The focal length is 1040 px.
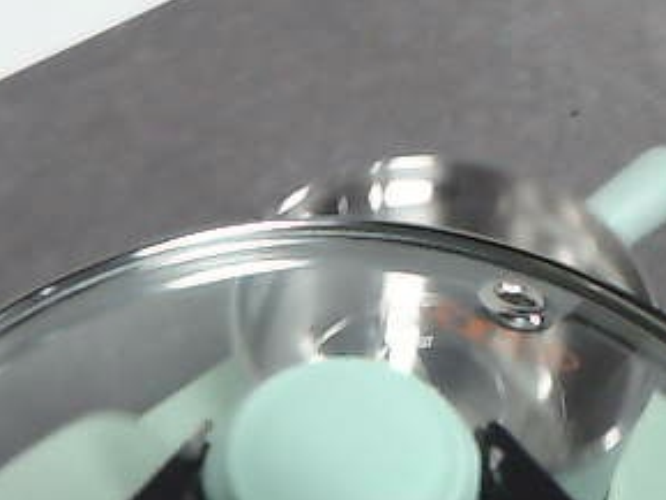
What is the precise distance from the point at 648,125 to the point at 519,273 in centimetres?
51.9

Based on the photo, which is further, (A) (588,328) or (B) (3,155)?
(B) (3,155)

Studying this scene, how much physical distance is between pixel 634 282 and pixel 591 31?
0.39 metres

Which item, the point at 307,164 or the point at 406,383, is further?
the point at 307,164

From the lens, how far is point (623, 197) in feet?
1.49

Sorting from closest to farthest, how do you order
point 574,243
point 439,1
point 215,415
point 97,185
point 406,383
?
point 406,383
point 215,415
point 574,243
point 97,185
point 439,1

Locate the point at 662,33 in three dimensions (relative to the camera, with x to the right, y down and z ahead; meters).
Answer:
(0.235, -0.155, 0.741)

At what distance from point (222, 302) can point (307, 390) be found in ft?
0.25

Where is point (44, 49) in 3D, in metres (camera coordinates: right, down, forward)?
(-0.196, -0.137, 0.712)

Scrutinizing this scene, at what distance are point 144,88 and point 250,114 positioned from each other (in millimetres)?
76

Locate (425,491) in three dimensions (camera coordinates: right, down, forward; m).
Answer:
(0.009, 0.024, 0.106)

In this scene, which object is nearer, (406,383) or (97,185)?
(406,383)

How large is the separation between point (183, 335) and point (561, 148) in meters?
0.50

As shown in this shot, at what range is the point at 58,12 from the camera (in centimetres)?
70.4

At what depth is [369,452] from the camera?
109 mm

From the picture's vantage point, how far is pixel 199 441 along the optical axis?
0.12 meters

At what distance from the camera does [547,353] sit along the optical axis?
0.614 ft

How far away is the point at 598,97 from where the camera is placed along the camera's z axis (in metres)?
0.69

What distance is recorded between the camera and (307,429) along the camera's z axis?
111 mm

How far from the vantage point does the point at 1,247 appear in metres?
0.59

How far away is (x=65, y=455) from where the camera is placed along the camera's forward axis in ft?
0.55

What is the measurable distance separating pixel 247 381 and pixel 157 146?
1.591ft

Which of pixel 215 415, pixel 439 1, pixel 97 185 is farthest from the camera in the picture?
pixel 439 1
